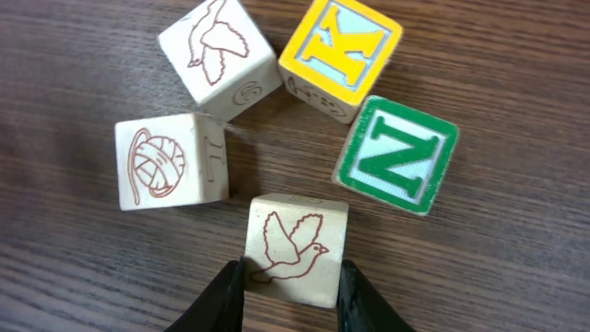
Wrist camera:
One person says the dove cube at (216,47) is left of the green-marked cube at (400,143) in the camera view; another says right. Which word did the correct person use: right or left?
Left
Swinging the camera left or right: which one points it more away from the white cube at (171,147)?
Right
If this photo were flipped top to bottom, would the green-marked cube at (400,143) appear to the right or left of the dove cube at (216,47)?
Right
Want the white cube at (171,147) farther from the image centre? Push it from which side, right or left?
Right
